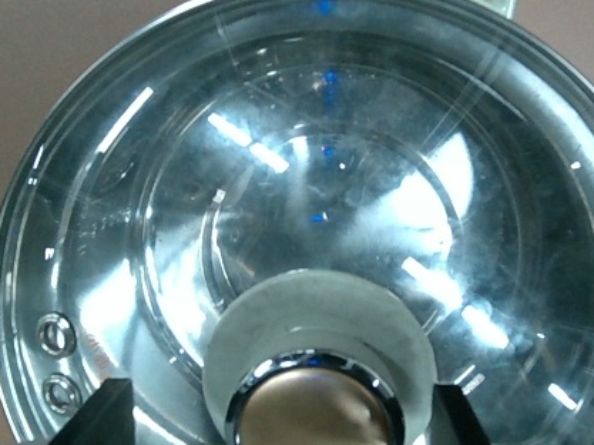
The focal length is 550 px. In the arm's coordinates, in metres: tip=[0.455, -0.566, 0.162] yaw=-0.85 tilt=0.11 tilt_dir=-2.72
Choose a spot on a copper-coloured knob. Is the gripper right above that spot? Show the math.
Copper-coloured knob: at (316, 427)
Where the gripper would land: (283, 416)
Gap right in the picture: about 0.011 m
Gap up in the picture: about 0.011 m
Picture right, in the arm's axes = (cos(yaw), sin(yaw)) = (cos(-0.85), sin(-0.85)) = (0.660, -0.751)
Picture up, in the arm's axes = (-sin(yaw), cos(yaw)) = (0.751, 0.660)
Move = gap right * picture right + gap up * picture up = 0.011 * (0.660, -0.751) + 0.011 * (0.751, 0.660) = (0.016, -0.001) m
Target = tip + move = (0.455, -0.566) + (0.016, -0.001) = (0.471, -0.567) m
Length of the move = sqrt(0.016^2 + (-0.001)^2) = 0.016 m
Lined up (within 0.02 m)? 0.016 < 0.02, so yes
